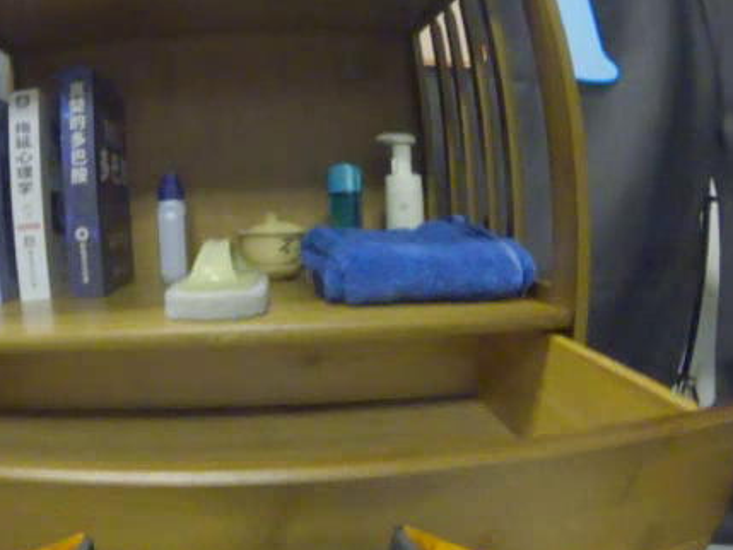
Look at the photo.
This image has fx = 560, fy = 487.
(1) closer to camera: the small bottle @ 171,226 or the folded blue towel @ 417,262? Reply in plain English.
Solution: Of the small bottle @ 171,226 and the folded blue towel @ 417,262, the one in front from the camera's view is the folded blue towel.
(2) Tell me the distance from the viewpoint to the pale soap dish @ 217,289. Give it in cm. Reply in plain English.
Solution: Seen from the camera, the pale soap dish @ 217,289 lies at a depth of 37.7 cm.
(3) Where along the depth axis is the spot at pixel 568,164, counting from the camera? Give it in cm. Reply in plain English.
Solution: The z-distance from the camera to the spot at pixel 568,164 is 40.0 cm.
(4) Okay, the little lidded pot @ 270,245 versus the spot at pixel 291,197: which one's closer to the camera? Reply in plain English.
Solution: Between the little lidded pot @ 270,245 and the spot at pixel 291,197, the lens is nearest to the little lidded pot @ 270,245.
(5) How far is the pump bottle @ 402,181 from me, looking through this camera? Give it in cm. Reply in plain English.
Solution: From the viewpoint of this photo, the pump bottle @ 402,181 is 64.7 cm away.
(6) Tell me if the spot at pixel 448,345 is farther away than the spot at pixel 263,53.
Solution: No.
(7) From where this photo was taken, how far away is the spot at pixel 417,214? Give it in cm. Reply in plain English.
Solution: The distance between the lens and the spot at pixel 417,214 is 65.1 cm.
